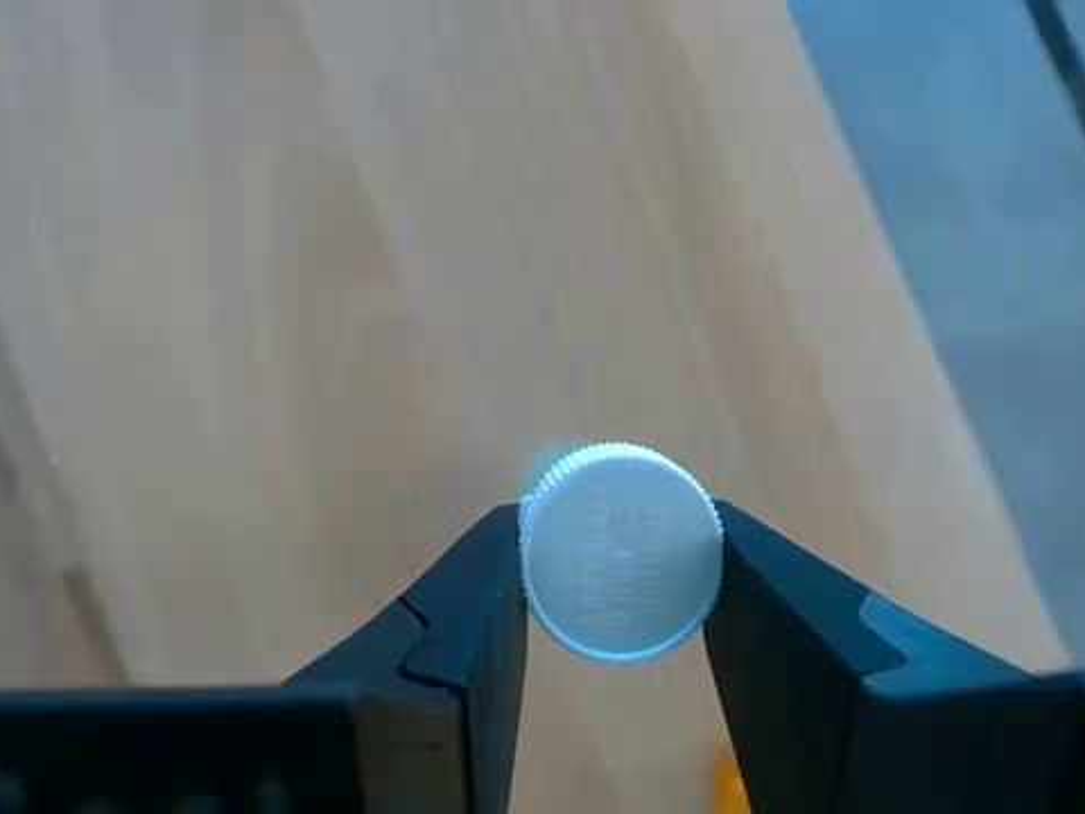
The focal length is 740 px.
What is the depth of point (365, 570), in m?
0.153
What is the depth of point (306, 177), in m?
0.157
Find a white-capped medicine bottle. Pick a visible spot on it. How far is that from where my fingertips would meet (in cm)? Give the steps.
Where the fingertips would meet: pixel (618, 533), depth ≈ 10.9 cm
White-capped medicine bottle: pixel (622, 555), depth ≈ 9.2 cm
Forward = object depth - fingertip depth = 9.2 - 10.9 = -1.7 cm
Right of the fingertips ≈ -0.1 cm
Down from the fingertips ≈ 0.0 cm
Straight-line distance = sqrt(forward^2 + right^2 + down^2) = sqrt((-1.7)^2 + (-0.1)^2 + 0.0^2) = 1.7 cm
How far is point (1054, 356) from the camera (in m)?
1.345
